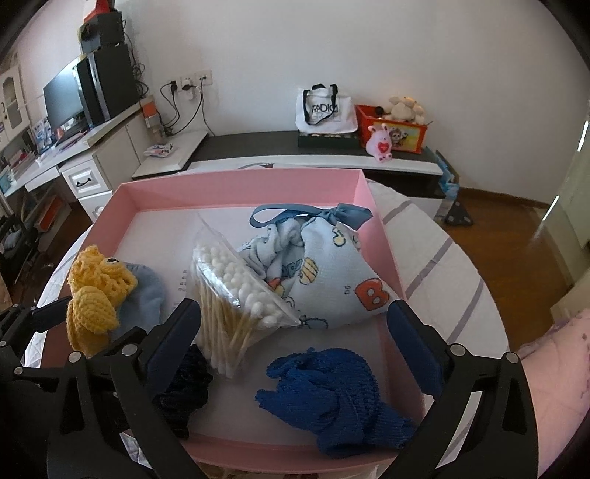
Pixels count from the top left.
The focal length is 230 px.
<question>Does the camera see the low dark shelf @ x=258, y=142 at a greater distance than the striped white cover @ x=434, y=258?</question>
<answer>yes</answer>
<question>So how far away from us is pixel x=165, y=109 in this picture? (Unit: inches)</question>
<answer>41.4 inches</answer>
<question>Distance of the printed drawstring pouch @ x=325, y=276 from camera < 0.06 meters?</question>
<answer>no</answer>
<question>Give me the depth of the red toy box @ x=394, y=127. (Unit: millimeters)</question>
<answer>974 millimeters</answer>
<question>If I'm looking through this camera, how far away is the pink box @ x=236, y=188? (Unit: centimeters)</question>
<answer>24.8 centimeters</answer>
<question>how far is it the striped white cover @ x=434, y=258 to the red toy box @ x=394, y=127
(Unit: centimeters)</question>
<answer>103.6 centimeters</answer>
